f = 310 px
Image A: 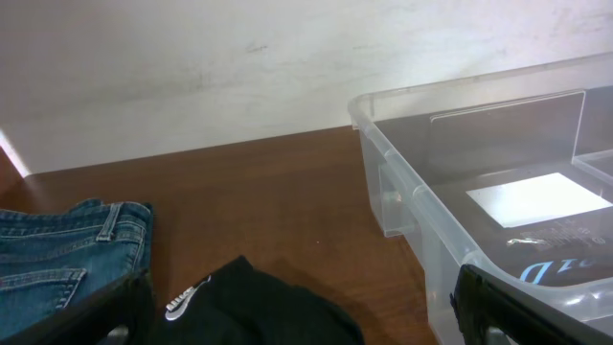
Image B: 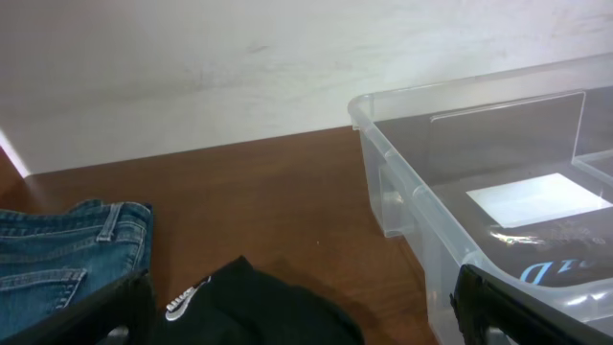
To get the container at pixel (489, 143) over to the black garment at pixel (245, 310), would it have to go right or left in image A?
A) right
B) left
B
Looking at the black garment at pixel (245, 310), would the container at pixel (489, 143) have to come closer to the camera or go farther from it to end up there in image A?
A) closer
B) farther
A
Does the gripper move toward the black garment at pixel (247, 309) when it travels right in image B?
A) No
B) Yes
A
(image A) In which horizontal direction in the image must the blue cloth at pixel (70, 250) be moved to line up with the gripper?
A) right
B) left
A
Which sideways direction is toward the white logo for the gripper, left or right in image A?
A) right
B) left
B
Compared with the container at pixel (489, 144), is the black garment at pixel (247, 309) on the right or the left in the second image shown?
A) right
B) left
B
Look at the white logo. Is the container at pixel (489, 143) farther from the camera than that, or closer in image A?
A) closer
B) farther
B
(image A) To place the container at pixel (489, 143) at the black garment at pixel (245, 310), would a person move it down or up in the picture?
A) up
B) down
B
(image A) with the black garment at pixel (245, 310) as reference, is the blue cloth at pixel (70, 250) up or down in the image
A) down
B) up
B
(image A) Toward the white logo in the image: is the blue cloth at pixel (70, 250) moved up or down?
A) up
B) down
B
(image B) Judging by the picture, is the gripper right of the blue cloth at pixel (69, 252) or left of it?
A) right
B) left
A
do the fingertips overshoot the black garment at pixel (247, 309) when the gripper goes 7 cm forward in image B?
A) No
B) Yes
A
